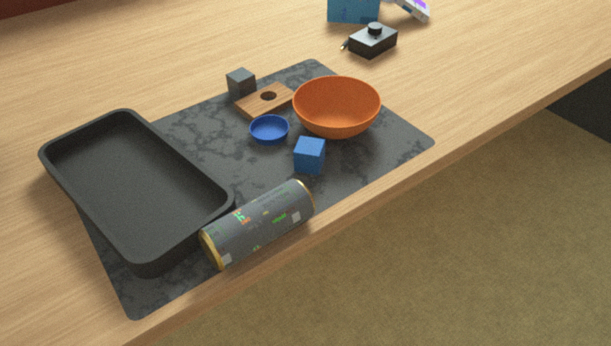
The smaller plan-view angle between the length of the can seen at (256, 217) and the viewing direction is 54°.
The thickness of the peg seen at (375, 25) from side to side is 3 centimeters.
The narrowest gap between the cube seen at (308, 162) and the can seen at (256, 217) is 5 centimeters.
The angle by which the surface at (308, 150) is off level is 0°.
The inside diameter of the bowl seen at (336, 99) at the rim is 13 centimeters.
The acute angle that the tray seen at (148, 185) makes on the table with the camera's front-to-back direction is 45°.
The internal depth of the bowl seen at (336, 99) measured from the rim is 4 centimeters.
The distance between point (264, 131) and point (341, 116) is 13 centimeters.
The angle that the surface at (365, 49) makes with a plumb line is 1°.
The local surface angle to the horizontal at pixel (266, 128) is 0°.
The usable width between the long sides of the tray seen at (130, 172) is 13 centimeters.
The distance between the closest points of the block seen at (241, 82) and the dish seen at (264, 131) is 7 centimeters.
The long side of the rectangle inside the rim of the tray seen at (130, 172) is 27 centimeters.
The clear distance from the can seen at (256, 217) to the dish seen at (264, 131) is 11 centimeters.
